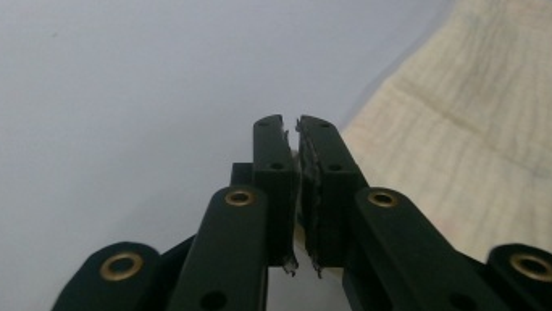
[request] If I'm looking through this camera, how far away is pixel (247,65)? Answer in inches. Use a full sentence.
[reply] Pixel (247,65) lies at roughly 8.1 inches from the camera.
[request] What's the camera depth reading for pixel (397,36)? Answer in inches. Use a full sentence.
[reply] Pixel (397,36) appears at a camera distance of 8.9 inches.
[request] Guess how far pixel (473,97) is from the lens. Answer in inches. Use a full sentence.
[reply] From the viewpoint of this photo, pixel (473,97) is 7.8 inches away.
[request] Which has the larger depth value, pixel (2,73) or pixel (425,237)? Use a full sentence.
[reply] As for pixel (2,73) and pixel (425,237), the farther away is pixel (2,73).
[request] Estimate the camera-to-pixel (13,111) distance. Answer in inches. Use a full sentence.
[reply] The estimated depth of pixel (13,111) from the camera is 7.1 inches.
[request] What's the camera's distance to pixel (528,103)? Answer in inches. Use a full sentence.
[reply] Pixel (528,103) appears at a camera distance of 7.9 inches.
